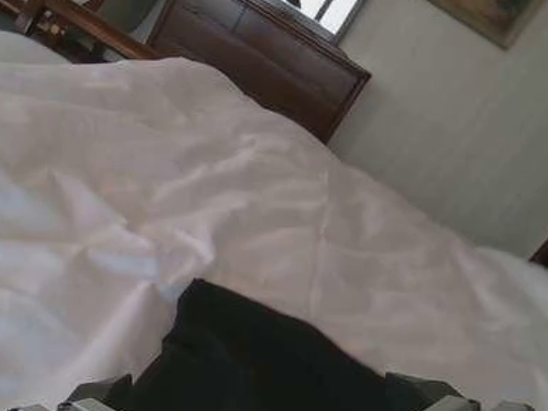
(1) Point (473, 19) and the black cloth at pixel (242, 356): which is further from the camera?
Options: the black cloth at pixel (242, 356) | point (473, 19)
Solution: point (473, 19)
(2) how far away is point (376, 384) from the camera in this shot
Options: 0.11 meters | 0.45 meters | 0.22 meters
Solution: 0.45 meters
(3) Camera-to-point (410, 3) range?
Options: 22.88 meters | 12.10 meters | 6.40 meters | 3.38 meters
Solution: 3.38 meters
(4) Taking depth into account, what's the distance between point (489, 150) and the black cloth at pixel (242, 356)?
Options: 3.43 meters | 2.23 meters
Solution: 3.43 meters
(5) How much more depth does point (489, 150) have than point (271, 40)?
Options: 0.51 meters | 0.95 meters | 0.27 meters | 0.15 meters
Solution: 0.51 meters
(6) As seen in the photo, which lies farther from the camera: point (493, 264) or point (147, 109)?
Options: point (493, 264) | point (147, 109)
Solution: point (493, 264)
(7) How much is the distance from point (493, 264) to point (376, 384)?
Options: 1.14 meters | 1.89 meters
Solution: 1.14 meters
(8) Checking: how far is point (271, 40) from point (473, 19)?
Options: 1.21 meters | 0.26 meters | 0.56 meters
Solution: 1.21 meters
